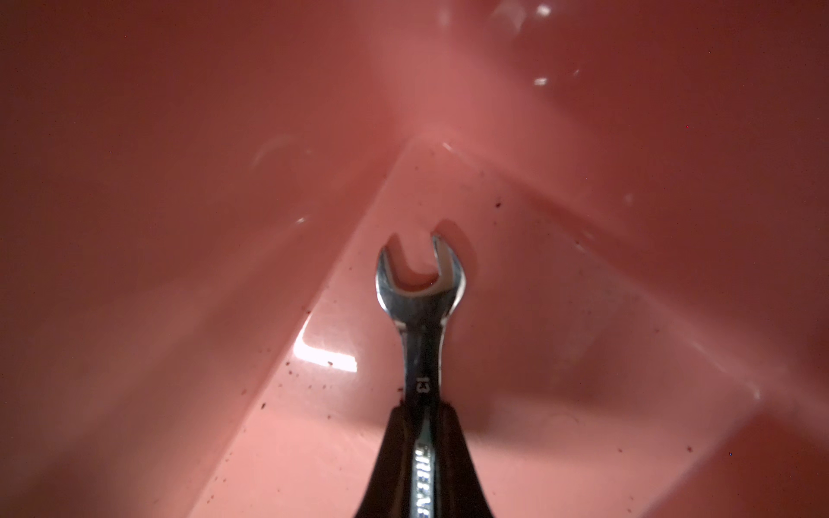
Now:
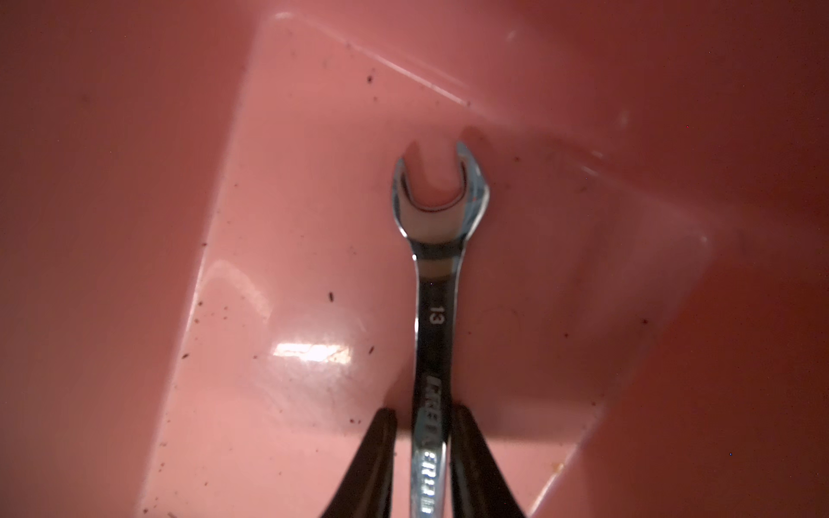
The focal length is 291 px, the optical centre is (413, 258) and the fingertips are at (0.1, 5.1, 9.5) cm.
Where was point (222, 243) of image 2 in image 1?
[322, 314]
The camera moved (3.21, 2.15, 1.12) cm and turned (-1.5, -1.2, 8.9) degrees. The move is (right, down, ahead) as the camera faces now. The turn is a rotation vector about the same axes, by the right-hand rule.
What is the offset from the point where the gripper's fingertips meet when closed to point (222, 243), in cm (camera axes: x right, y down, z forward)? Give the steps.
Same point in image 1: (322, 314)
Lens distortion: small
Corrected for the turn = (322, 314) rotated by (1.5, 1.2, -8.9) degrees = (338, 319)
Parallax in x = 338 − 222 = 116 px
Pixels from centre = 338 − 413 = -75 px
Depth = (focal length × move right − pixels from centre × move ahead) ÷ parallax = (291 × 3.21 − (-75) × 1.12) ÷ 116 = (934.11 − (-84)) ÷ 116 = 1018.11 ÷ 116 = 8.8 cm
Right of the camera = (x − centre x) × depth ÷ focal length = (222 − 413) × 8.8 ÷ 291 = -5.8 cm
Down from the camera = (y − centre y) × depth ÷ focal length = (243 − 258) × 8.8 ÷ 291 = -0.5 cm
From the fingertips = (right, down, depth) − fingertips = (-5.8, -0.5, 8.8) − (0.1, 5.1, 9.5) = (-5.9, -5.6, -0.7) cm
Would closing now pinch that exact spot? no
